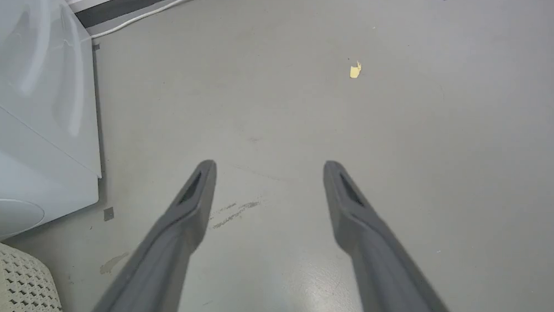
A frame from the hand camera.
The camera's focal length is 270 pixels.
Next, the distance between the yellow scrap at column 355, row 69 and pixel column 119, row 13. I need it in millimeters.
617 mm.
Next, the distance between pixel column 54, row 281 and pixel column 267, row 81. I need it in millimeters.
488 mm.
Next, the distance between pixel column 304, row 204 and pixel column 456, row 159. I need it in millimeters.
252 mm.
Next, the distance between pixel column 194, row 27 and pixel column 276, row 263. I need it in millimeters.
560 mm.
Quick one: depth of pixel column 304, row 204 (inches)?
16 in.
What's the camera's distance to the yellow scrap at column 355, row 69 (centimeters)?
54 cm.
